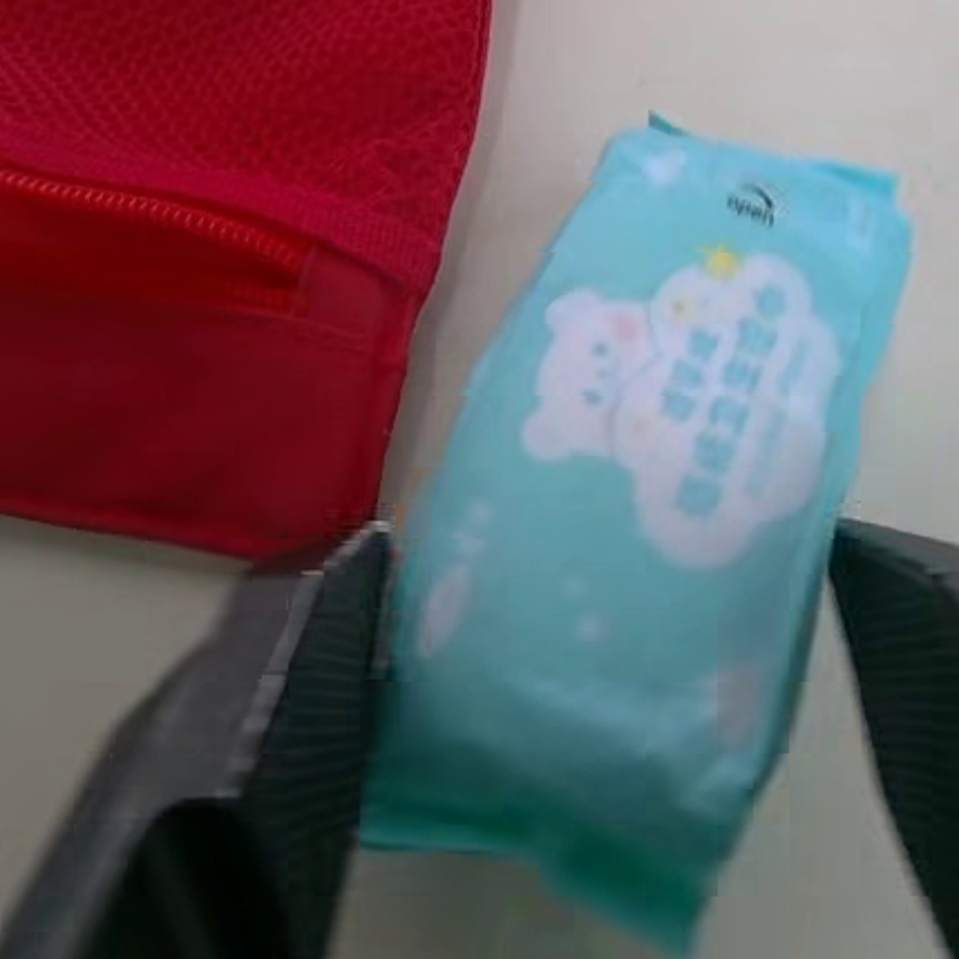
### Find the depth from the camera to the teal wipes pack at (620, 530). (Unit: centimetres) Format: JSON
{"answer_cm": 8.9}

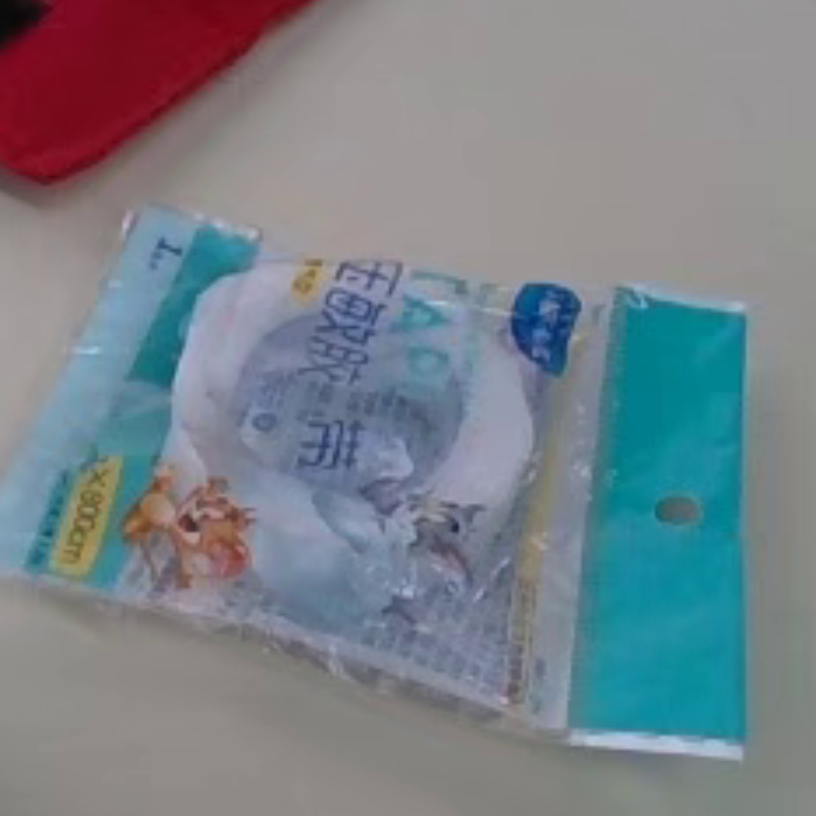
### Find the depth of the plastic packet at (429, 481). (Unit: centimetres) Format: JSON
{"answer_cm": 17.0}

